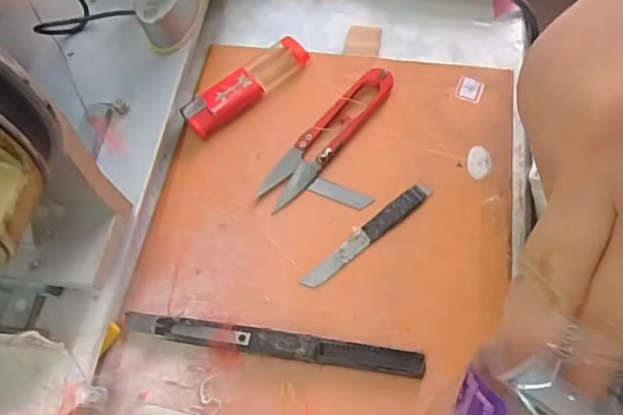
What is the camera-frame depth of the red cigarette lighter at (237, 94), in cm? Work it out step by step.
Opposite edges: (188, 126), (302, 47)
Real size across the line of sight ≈ 8.2 cm
Apparent size = √((302 - 188)² + (126 - 47)²) = 139 px
Focal length ≈ 540 px
Depth = focal length × real size / apparent size = 540 × 8.2 / 139 = 31.9 cm
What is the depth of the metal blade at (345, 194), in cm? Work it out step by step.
Opposite edges: (312, 183), (369, 205)
Real size across the line of sight ≈ 3.3 cm
Apparent size = √((369 - 312)² + (205 - 183)²) = 61 px
Depth = focal length × real size / apparent size = 540 × 3.3 / 61 = 29.2 cm
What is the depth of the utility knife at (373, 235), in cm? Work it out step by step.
Opposite edges: (303, 286), (426, 188)
Real size across the line of sight ≈ 8.0 cm
Apparent size = √((426 - 303)² + (286 - 188)²) = 157 px
Depth = focal length × real size / apparent size = 540 × 8.0 / 157 = 27.5 cm
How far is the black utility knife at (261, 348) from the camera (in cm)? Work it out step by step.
Opposite edges: (126, 321), (426, 367)
Real size across the line of sight ≈ 14.1 cm
Apparent size = √((426 - 126)² + (367 - 321)²) = 304 px
Depth = focal length × real size / apparent size = 540 × 14.1 / 304 = 25.0 cm
